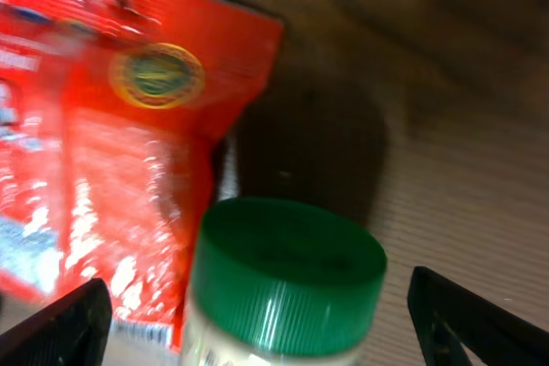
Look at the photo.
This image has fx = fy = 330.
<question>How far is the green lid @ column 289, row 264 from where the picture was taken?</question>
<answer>approximately 9.9 cm</answer>
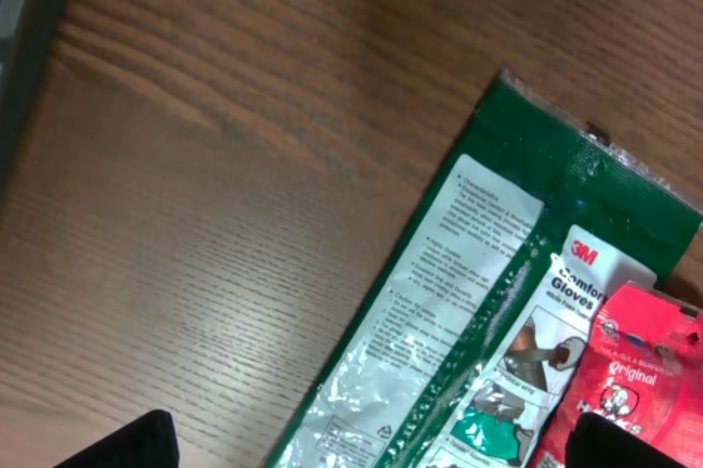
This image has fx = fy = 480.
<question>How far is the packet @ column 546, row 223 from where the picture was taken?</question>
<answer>approximately 25.1 cm</answer>
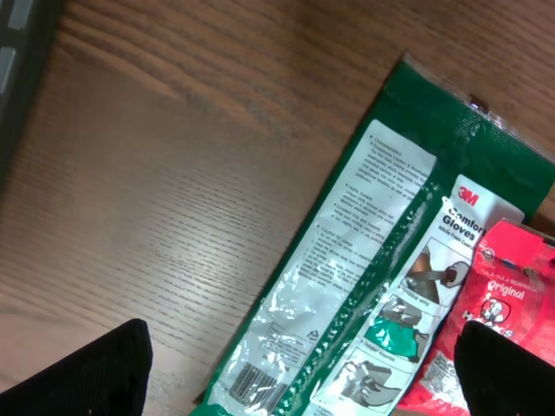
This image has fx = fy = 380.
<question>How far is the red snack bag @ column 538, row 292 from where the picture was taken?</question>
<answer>approximately 24.9 cm</answer>
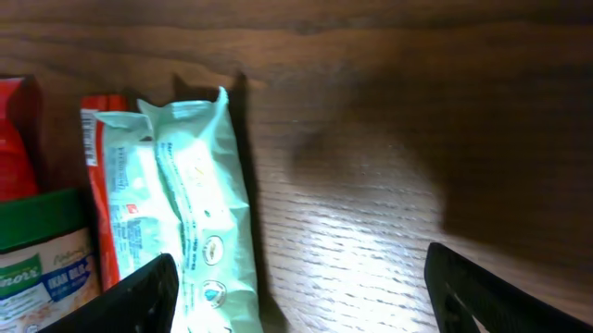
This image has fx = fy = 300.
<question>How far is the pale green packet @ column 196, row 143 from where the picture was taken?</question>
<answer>approximately 12.3 cm</answer>
